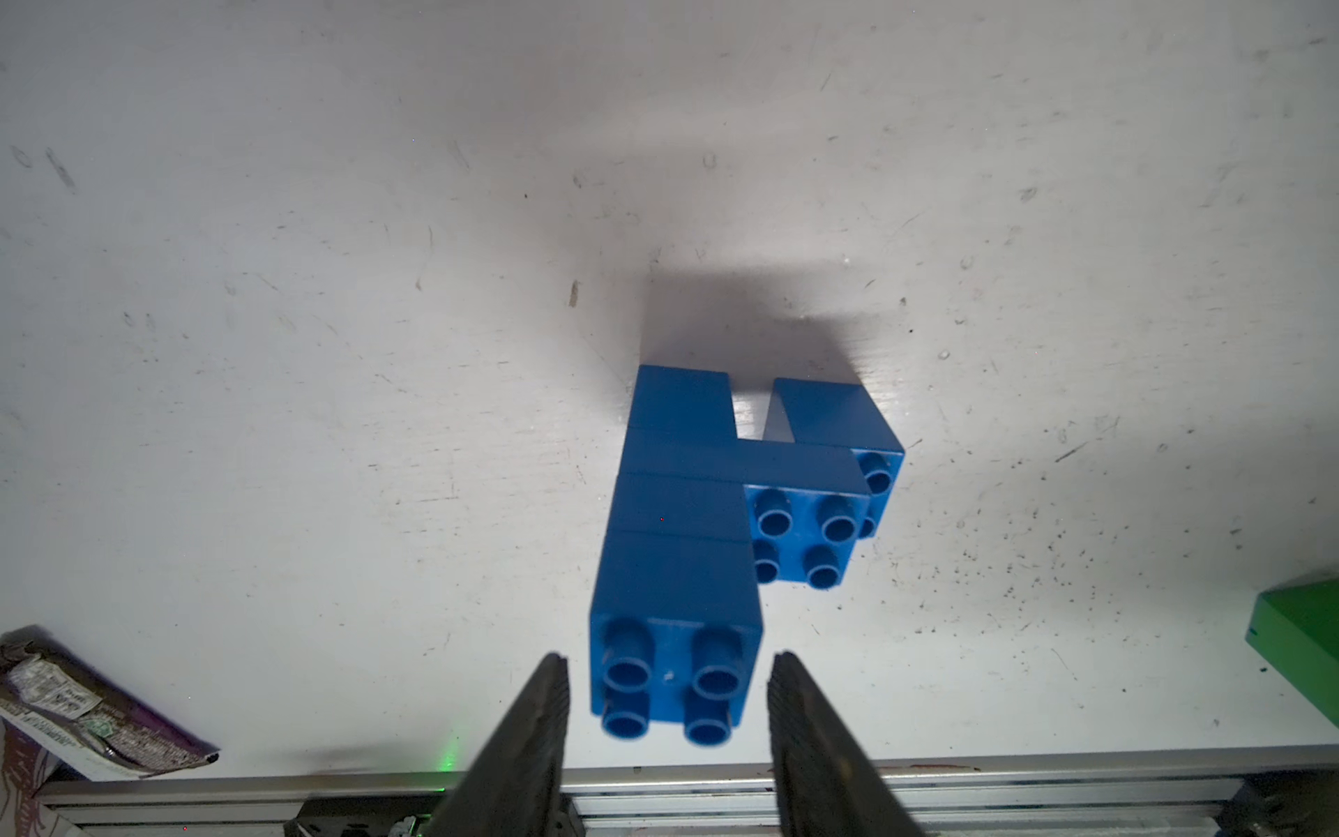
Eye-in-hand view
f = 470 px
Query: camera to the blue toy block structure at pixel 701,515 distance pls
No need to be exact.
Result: 11 centimetres
